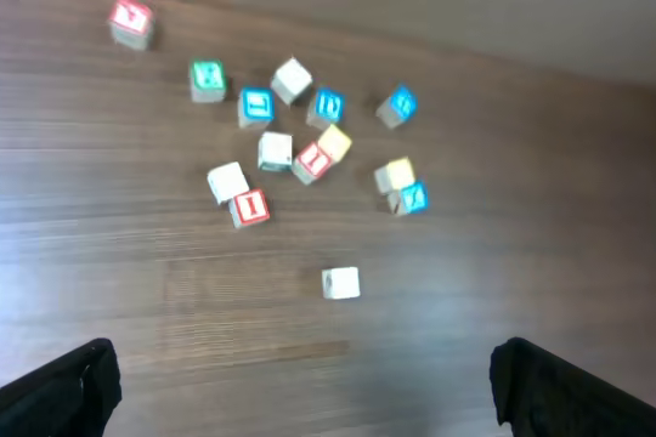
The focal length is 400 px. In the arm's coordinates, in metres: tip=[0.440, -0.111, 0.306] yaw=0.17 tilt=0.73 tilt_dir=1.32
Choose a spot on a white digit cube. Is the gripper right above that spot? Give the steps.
White digit cube: pixel (275, 155)
Spot straight below the gripper: (201, 312)
Offset right in the picture ≈ 0.061 m
Offset up in the picture ≈ 0.159 m
Picture right, in the arm's axes = (cos(yaw), sin(yaw)) = (cos(0.17), sin(0.17)) = (0.986, 0.169)
Picture up, in the arm's axes = (-sin(yaw), cos(yaw)) = (-0.169, 0.986)
Move = offset right × picture right + offset up × picture up = 0.061 × (0.986, 0.169) + 0.159 × (-0.169, 0.986) = (0.033, 0.167) m
New position = tip + move = (0.440, -0.111) + (0.033, 0.167) = (0.473, 0.056) m
Distance to move = √(0.033² + 0.167²) = 0.170 m
Lined up (within 0.02 m)? 0.170 ≥ 0.02, so no
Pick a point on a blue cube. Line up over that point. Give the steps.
Blue cube: pixel (255, 98)
Spot straight below the gripper: (201, 312)
Offset right in the picture ≈ 0.038 m
Offset up in the picture ≈ 0.219 m
Picture right, in the arm's axes = (cos(yaw), sin(yaw)) = (cos(0.17), sin(0.17)) = (0.986, 0.169)
Picture up, in the arm's axes = (-sin(yaw), cos(yaw)) = (-0.169, 0.986)
Move = offset right × picture right + offset up × picture up = 0.038 × (0.986, 0.169) + 0.219 × (-0.169, 0.986) = (0.000, 0.222) m
New position = tip + move = (0.440, -0.111) + (0.000, 0.222) = (0.440, 0.111) m
Distance to move = √(0.000² + 0.222²) = 0.222 m
Lined up before the move (within 0.02 m)? 0.222 ≥ 0.02, so no
